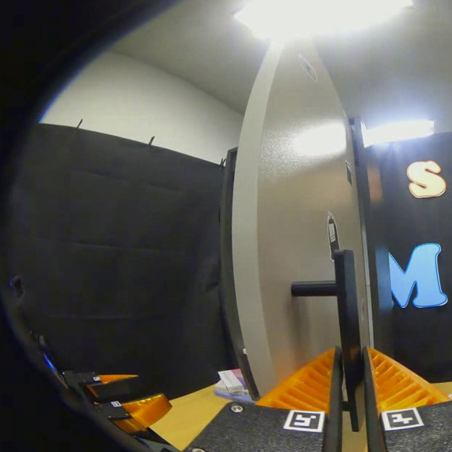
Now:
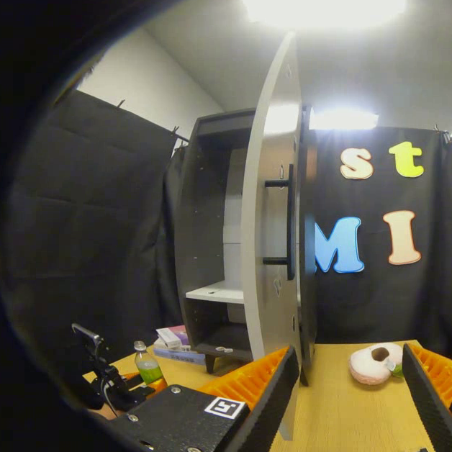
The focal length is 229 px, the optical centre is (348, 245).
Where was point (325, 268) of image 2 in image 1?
[403, 304]
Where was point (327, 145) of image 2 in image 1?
[389, 161]
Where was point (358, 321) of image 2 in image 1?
[441, 359]
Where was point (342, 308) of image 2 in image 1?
[424, 345]
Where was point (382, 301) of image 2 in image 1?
out of view
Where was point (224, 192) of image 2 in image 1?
hidden
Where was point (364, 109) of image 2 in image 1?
[416, 116]
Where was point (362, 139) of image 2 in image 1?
[426, 149]
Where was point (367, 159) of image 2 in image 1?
[437, 172]
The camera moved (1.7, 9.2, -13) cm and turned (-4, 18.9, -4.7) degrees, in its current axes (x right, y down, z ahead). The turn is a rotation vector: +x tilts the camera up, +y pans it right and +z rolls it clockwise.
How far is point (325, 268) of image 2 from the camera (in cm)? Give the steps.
Same point in image 1: (403, 304)
Lens distortion: too large to triangulate
Estimated depth ≈ 108.4 cm
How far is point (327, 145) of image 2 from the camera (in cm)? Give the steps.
Same point in image 1: (389, 161)
Lens distortion: too large to triangulate
Estimated depth ≈ 119.1 cm
